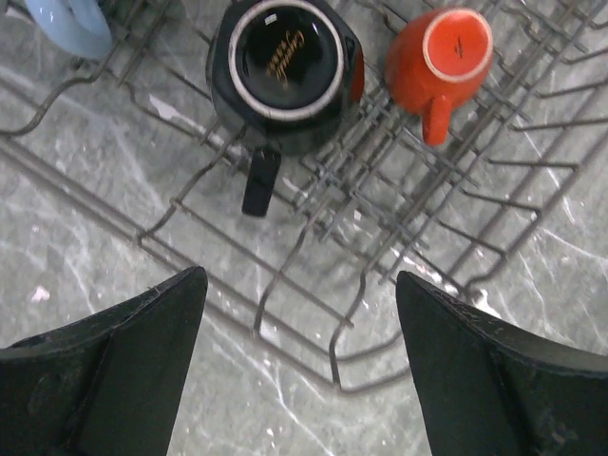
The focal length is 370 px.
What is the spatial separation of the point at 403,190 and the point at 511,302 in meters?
0.13

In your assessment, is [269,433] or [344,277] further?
[269,433]

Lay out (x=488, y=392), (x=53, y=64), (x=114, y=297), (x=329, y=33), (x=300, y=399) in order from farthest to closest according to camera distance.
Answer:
(x=300, y=399) > (x=114, y=297) > (x=53, y=64) > (x=329, y=33) > (x=488, y=392)

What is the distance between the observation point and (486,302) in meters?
0.31

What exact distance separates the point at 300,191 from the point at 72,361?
8.88 inches

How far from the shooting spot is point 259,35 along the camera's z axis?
0.15 meters

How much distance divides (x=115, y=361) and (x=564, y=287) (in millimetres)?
342

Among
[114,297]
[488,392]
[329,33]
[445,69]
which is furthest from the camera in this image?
[114,297]

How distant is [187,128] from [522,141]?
0.826 feet

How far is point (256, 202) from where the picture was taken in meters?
0.22

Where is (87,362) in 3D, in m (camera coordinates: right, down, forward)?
(-0.043, 0.026, 0.074)

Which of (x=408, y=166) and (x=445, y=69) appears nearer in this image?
(x=445, y=69)

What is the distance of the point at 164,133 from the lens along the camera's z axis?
0.27 m

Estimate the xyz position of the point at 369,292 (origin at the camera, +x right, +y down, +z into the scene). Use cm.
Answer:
(5.4, 5.0, 30.2)

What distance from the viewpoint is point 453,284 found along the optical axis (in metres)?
0.30

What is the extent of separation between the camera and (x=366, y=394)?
32.0 centimetres

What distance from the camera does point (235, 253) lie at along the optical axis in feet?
0.96

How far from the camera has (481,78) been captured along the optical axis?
0.22 m

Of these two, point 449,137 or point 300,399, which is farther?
point 300,399

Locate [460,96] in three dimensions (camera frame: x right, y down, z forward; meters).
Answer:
(0.095, -0.081, 0.223)

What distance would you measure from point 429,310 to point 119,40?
271mm

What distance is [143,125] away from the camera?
27.1 cm

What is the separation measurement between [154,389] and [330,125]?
0.403 feet
